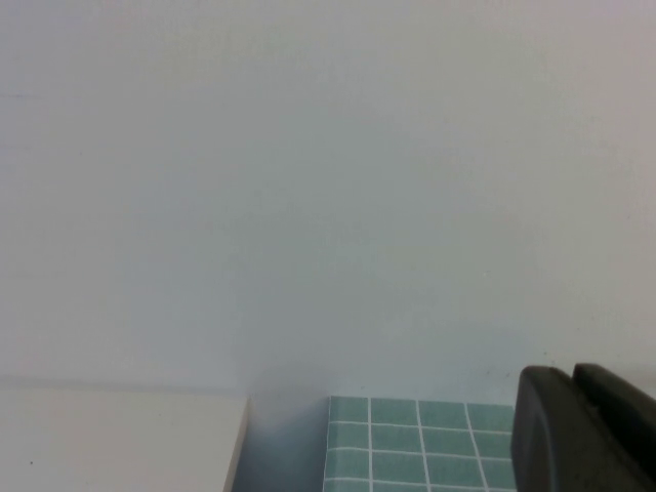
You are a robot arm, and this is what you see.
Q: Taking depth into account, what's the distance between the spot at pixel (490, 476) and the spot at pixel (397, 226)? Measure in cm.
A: 24.5 cm.
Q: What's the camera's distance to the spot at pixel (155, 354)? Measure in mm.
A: 658 mm.
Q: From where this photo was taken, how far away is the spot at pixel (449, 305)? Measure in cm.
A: 61.1 cm.
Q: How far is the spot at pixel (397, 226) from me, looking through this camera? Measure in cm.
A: 58.2 cm.
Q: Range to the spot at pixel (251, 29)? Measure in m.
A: 0.524 m.
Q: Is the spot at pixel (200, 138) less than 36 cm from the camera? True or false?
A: False.
